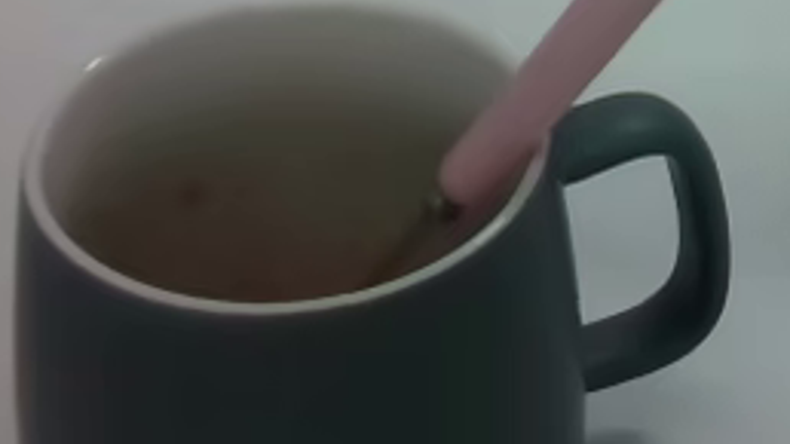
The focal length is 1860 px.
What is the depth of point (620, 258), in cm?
38.8
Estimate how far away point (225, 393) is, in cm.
25.4
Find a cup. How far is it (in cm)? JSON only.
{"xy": [323, 408], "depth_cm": 25.7}
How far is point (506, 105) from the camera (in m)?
0.277
